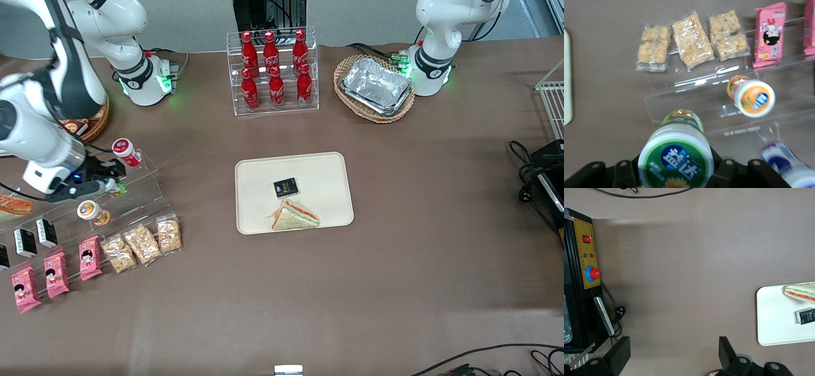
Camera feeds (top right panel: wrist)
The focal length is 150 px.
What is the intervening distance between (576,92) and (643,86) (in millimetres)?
184

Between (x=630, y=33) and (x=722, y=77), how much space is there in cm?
24.9

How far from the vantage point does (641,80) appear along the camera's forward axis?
0.39 m

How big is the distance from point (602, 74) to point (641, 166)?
14.15 inches

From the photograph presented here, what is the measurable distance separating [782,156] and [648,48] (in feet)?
1.04

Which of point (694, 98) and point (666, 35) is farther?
point (694, 98)

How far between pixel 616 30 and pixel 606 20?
1.26 inches

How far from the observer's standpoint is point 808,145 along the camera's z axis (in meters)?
0.42

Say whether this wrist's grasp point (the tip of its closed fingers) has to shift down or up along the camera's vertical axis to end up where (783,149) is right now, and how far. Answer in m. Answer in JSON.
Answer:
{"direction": "down", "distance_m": 0.035}

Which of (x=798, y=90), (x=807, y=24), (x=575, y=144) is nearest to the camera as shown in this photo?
(x=807, y=24)

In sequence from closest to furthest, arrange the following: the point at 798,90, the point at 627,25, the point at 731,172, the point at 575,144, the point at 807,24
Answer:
1. the point at 731,172
2. the point at 807,24
3. the point at 627,25
4. the point at 798,90
5. the point at 575,144

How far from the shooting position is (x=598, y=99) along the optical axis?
404mm

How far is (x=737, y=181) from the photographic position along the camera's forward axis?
9.4 centimetres

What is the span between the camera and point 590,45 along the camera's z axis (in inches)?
14.65

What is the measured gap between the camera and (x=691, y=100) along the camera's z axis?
398 millimetres

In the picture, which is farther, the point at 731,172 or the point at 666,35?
the point at 666,35

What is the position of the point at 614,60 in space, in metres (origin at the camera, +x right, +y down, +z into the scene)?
(-0.193, -0.086, 0.379)

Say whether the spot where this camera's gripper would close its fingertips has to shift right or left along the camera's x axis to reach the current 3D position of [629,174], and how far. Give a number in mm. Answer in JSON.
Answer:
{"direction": "left", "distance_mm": 26}

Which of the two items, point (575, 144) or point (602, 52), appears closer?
point (602, 52)

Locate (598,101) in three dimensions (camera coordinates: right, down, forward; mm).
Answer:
(-250, 20, 405)

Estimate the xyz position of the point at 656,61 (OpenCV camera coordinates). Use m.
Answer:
(-0.075, -0.069, 0.320)

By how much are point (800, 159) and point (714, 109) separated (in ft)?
0.97

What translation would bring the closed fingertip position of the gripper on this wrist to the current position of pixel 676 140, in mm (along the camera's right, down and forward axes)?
(0, -22, -52)

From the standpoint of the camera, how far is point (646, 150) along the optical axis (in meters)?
0.10

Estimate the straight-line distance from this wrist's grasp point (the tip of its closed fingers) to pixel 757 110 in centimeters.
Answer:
13.2

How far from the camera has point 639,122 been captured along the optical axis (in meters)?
0.42

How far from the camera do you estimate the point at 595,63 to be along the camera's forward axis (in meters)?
0.38
